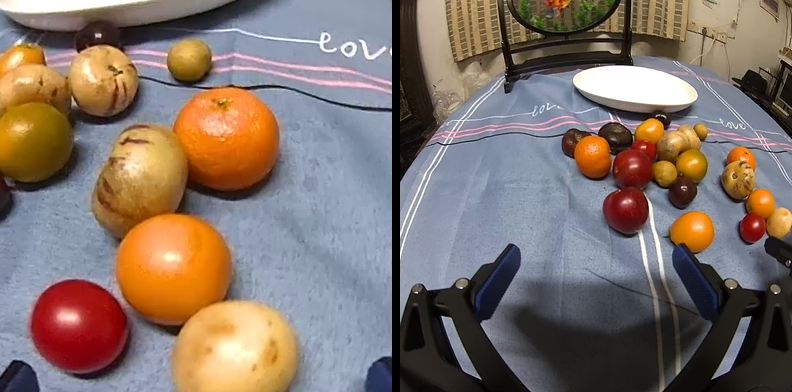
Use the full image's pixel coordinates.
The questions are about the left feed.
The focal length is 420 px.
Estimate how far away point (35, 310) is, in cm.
13.2
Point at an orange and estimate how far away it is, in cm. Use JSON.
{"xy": [173, 269], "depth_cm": 12.8}
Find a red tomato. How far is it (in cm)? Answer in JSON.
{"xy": [79, 325], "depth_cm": 12.5}
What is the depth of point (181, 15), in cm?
26.5
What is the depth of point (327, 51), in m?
0.251
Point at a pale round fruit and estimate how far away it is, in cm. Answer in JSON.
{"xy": [234, 371], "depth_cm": 10.7}
